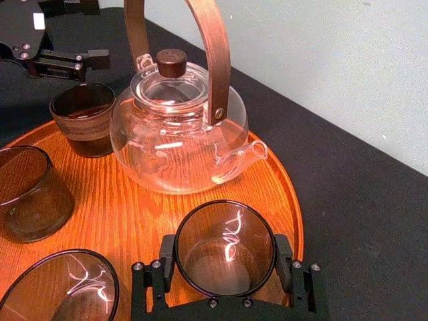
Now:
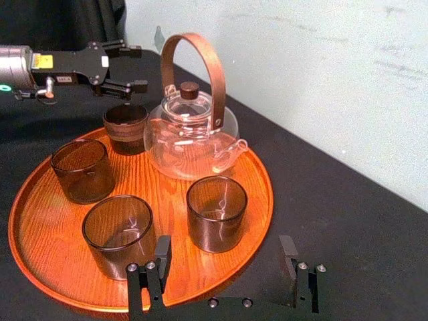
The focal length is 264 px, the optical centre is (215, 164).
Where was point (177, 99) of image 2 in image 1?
[155, 77]
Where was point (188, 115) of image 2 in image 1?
[172, 102]
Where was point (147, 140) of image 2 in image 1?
[115, 140]
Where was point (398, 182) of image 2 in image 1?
out of view
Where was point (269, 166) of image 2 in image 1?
[289, 163]
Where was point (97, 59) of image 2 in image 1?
[25, 17]
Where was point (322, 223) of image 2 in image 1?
[372, 251]
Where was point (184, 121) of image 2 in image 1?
[167, 112]
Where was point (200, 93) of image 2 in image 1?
[188, 65]
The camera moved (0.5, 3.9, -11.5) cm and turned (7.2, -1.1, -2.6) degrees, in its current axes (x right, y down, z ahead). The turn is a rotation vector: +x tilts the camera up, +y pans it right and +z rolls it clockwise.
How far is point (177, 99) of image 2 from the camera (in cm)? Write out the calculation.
Same point in image 1: (155, 77)
Lens distortion: small
Corrected for the turn = (155, 77) rotated by (-7.2, 1.1, 2.6) degrees = (165, 110)
Parallax in x = 165 - 177 = -12 px
Pixels from centre = 165 - 215 = -50 px
Depth = (focal length * move right - pixels from centre * move ahead) / parallax = (264 * 0.5 - (-50) * (-11.5)) / (-12) = (132 - 575) / (-12) = -443 / (-12) = 36.9 cm
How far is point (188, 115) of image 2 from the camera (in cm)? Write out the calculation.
Same point in image 1: (172, 102)
Lens distortion: small
Corrected for the turn = (172, 102) rotated by (-7.2, 1.1, 2.6) degrees = (180, 135)
Parallax in y = 135 - 115 = 20 px
Pixels from centre = 135 - 164 = -29 px
Depth = (focal length * move down - pixels from centre * move ahead) / parallax = (264 * 3.9 - (-29) * (-11.5)) / 20 = (1029.6 - 333.5) / 20 = 696.1 / 20 = 34.8 cm
